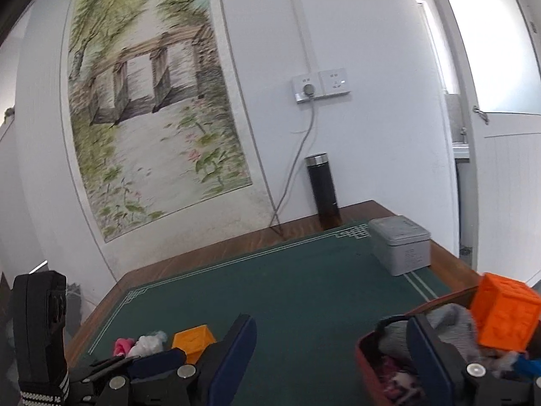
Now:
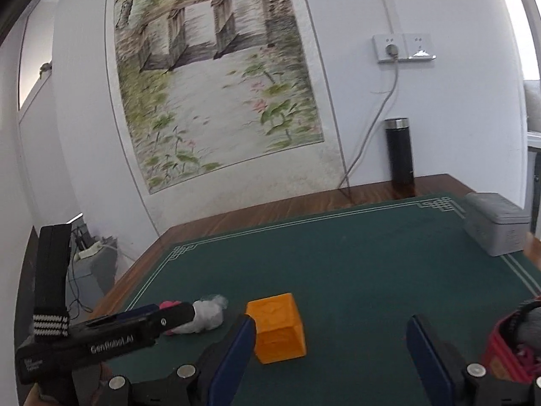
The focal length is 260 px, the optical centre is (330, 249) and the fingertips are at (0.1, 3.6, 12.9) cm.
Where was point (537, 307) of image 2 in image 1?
[394, 321]
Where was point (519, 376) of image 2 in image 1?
[374, 385]
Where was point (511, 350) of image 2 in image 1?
[369, 362]
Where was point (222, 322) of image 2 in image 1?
[161, 351]
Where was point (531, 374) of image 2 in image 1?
[385, 382]
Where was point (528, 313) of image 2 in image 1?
[385, 327]
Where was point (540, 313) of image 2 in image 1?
[393, 327]
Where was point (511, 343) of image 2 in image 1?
[373, 355]
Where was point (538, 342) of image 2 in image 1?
[393, 353]
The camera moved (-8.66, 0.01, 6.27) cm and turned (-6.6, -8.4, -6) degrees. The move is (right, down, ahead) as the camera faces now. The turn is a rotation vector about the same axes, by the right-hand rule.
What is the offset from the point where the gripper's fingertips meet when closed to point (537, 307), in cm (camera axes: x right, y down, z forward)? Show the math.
In image 1: (394, 321)
Lens distortion: too large to triangulate
Depth by eye: about 16.2 cm
Right of the camera: about 17.3 cm
Down from the camera: about 4.8 cm
From the fingertips = (right, down, depth) - fingertips = (17.3, 4.8, 16.2) - (0.1, 3.6, 12.9) = (17.2, 1.2, 3.3) cm
Between the fingers? no
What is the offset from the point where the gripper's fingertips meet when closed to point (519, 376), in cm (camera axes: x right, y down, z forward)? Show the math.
In image 1: (374, 385)
Lens distortion: too large to triangulate
Depth by eye: about 14.1 cm
Right of the camera: about 14.4 cm
Down from the camera: about 9.6 cm
From the fingertips = (right, down, depth) - fingertips = (14.4, 9.6, 14.1) - (0.1, 3.6, 12.9) = (14.3, 6.0, 1.2) cm
Between the fingers? no
